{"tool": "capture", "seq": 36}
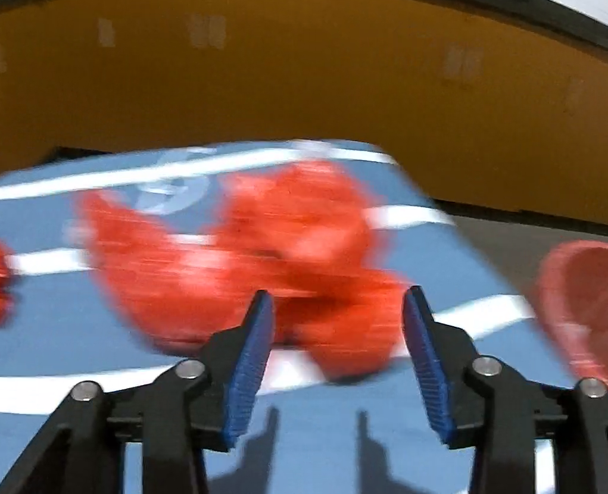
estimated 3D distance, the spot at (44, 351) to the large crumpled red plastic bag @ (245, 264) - 17 centimeters
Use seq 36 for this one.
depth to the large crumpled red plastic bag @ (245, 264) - 21 centimeters
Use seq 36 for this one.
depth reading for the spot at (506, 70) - 88 centimeters
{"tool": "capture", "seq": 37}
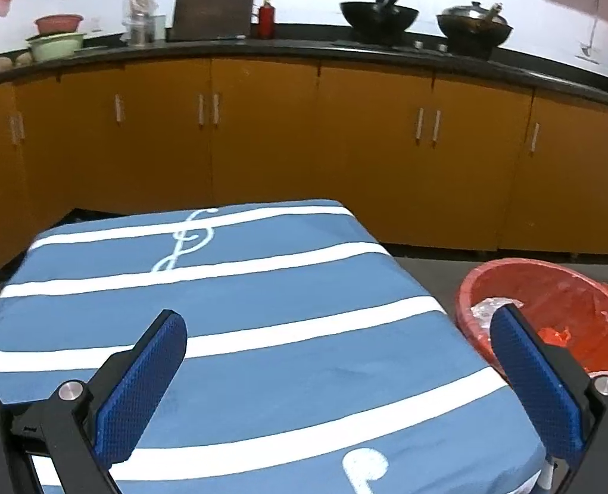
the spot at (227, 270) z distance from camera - 48 centimeters
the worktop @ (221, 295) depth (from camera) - 43 centimeters
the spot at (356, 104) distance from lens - 114 centimeters
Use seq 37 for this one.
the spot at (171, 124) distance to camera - 126 centimeters
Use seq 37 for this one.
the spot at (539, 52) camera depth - 135 centimeters
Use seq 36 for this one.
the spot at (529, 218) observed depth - 124 centimeters
